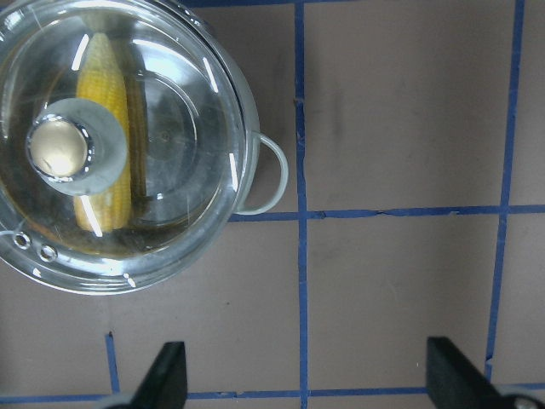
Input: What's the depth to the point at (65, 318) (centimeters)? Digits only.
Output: 49.1
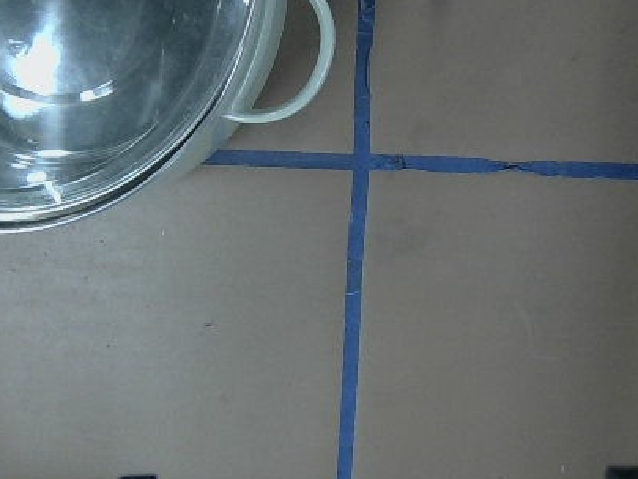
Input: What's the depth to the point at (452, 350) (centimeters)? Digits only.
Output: 46.9
